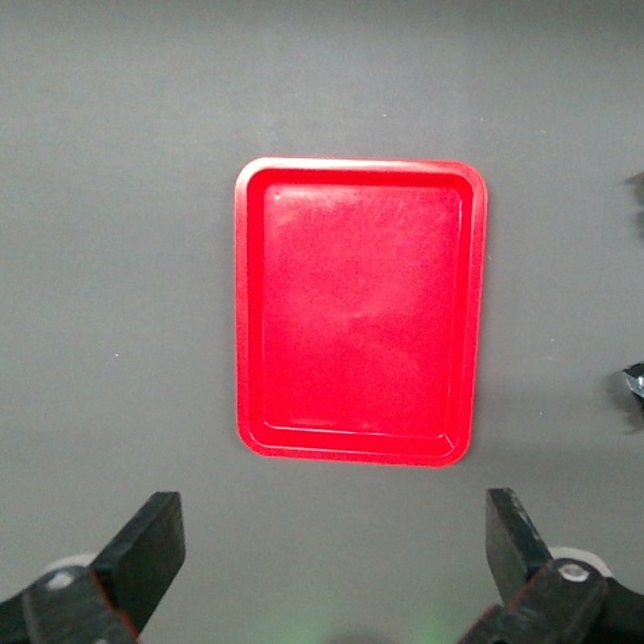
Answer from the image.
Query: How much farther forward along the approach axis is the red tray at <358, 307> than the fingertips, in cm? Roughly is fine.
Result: approximately 43 cm
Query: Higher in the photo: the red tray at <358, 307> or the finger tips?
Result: the red tray at <358, 307>
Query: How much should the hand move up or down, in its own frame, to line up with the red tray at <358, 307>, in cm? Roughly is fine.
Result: up: 5 cm
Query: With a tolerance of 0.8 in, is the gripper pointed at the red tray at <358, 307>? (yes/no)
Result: no
